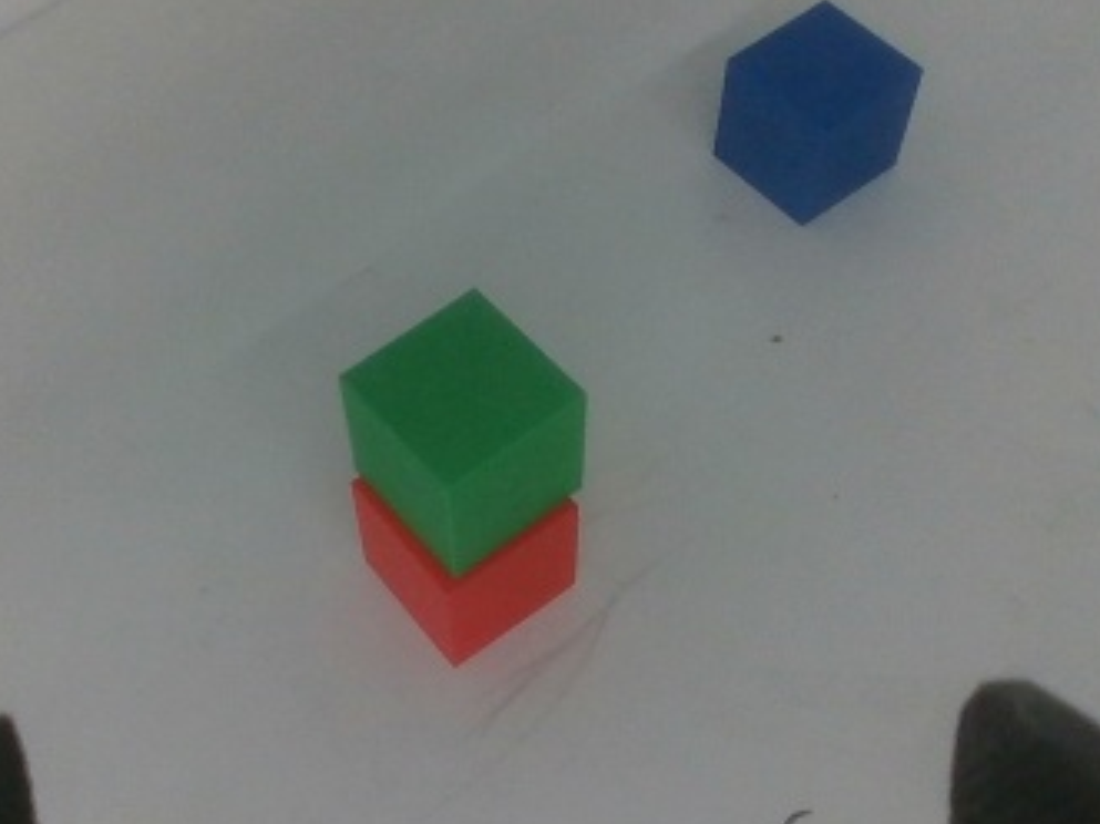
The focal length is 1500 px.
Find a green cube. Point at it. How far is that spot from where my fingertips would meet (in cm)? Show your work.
Where the fingertips would meet: at (518, 801), depth ≈ 11.9 cm
Green cube: at (466, 413), depth ≈ 40.2 cm
Ahead = object depth - fingertip depth = 40.2 - 11.9 = 28.3 cm
Right of the fingertips ≈ -0.5 cm
Down from the fingertips ≈ -3.6 cm
Distance = sqrt(ahead^2 + right^2 + down^2) = sqrt(28.3^2 + (-0.5)^2 + (-3.6)^2) = 28.5 cm
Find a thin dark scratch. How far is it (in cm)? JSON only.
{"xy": [799, 815], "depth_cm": 45.1}
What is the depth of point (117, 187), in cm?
62.9
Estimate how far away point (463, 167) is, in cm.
61.9
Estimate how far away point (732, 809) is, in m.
0.454
